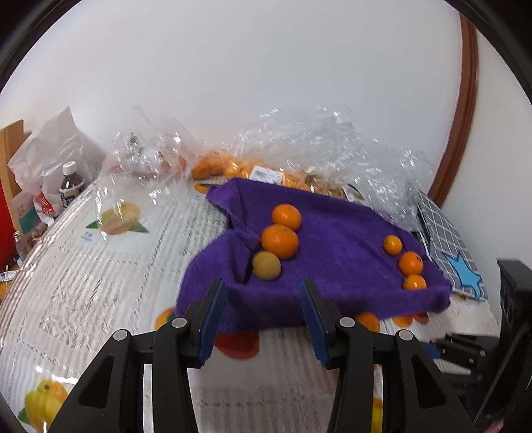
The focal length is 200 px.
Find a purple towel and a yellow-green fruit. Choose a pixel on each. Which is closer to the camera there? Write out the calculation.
Purple towel: at (332, 266), depth ≈ 23.9 cm
Yellow-green fruit: at (267, 265), depth ≈ 18.8 cm
Compare the depths: 18.8 < 23.9
Answer: yellow-green fruit
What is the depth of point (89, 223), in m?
0.190
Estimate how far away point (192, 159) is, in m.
0.308
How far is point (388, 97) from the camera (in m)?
0.384
